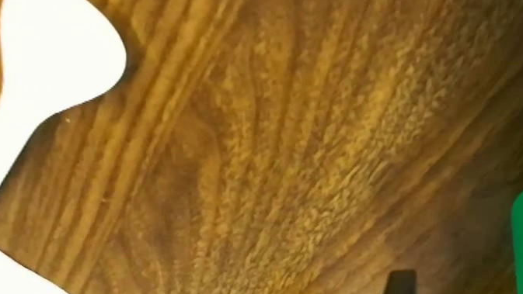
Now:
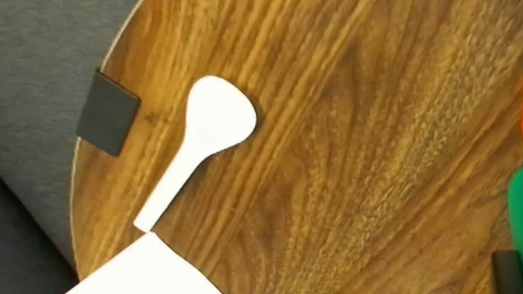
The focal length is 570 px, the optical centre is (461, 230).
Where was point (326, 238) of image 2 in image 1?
[255, 241]
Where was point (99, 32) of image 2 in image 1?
out of view
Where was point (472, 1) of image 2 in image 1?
out of view
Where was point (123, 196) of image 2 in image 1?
out of view
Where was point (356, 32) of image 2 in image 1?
out of view
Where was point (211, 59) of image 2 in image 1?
out of view
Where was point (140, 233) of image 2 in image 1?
out of view
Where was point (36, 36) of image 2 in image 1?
out of view
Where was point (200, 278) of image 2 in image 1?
out of view
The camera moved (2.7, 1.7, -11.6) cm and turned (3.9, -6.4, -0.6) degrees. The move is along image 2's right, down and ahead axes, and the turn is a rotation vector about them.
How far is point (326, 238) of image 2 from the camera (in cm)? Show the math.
In image 1: (255, 241)
Lens distortion: small
Without the rotation = (255, 241) rotated by (-3.9, 6.4, 0.6) degrees = (324, 277)
Parallax in y = 277 − 238 = 39 px
Pixels from centre = 277 − 230 = 47 px
Depth = (focal length × move down − pixels from centre × move ahead) / parallax = (570 × 1.7 − 47 × (-11.6)) / 39 = (969 − (-545.2)) / 39 = 1514.2 / 39 = 38.8 cm
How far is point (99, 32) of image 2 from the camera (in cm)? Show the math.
In image 1: out of view, so can't triangulate
Depth ≈ 99.7 cm
